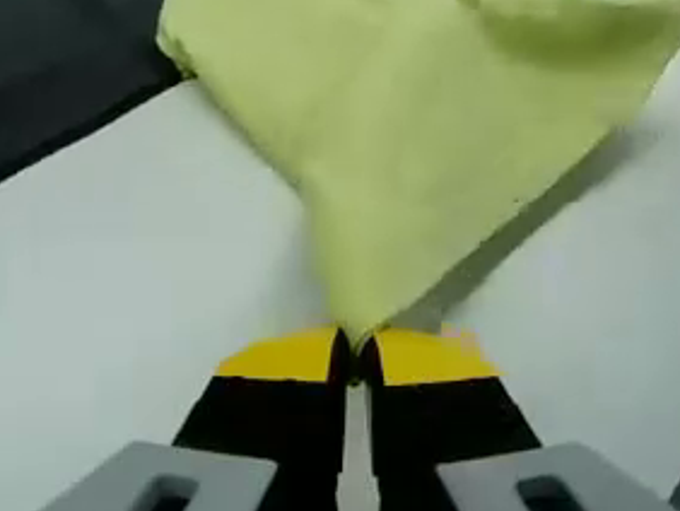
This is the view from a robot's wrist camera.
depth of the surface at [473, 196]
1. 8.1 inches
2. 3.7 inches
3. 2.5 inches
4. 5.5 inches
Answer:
1
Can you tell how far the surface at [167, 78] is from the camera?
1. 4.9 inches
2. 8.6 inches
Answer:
2
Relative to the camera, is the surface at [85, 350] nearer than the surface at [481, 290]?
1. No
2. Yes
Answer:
2
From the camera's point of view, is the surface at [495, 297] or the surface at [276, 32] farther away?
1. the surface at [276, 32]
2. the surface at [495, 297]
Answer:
1
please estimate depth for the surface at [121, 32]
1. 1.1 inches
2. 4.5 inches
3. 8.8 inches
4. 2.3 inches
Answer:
3
